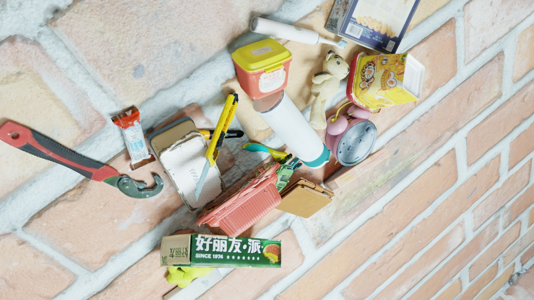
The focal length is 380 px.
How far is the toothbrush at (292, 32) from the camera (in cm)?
71.1
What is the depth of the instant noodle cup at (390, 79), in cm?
78.9
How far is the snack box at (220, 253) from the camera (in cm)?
80.1
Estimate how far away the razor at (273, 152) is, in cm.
79.6
